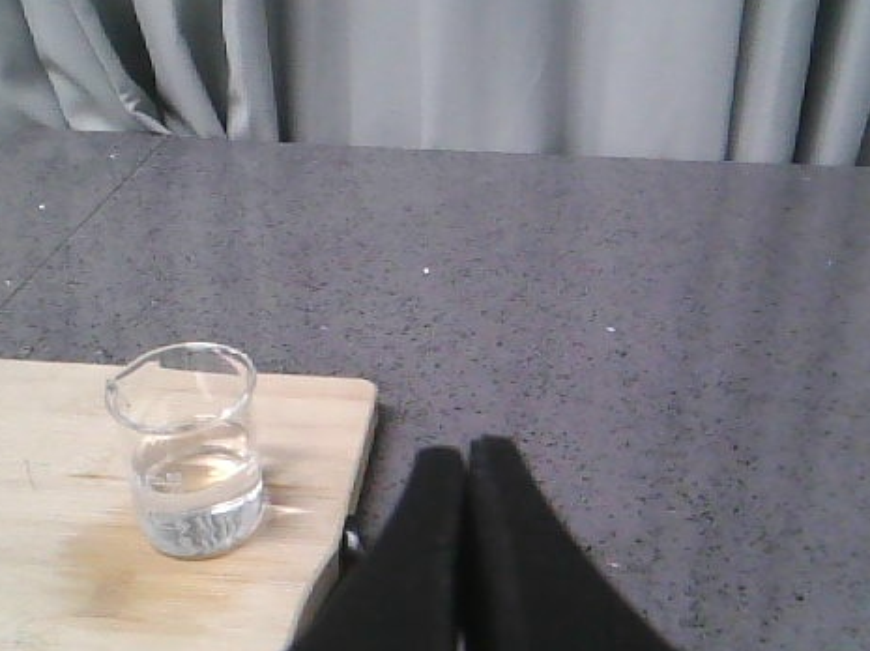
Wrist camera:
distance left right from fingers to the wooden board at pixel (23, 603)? left 14.7 centimetres
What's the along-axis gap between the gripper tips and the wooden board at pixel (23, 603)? 15.0 centimetres
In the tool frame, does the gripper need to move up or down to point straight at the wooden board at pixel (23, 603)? down
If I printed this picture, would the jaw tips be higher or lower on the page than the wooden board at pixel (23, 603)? higher
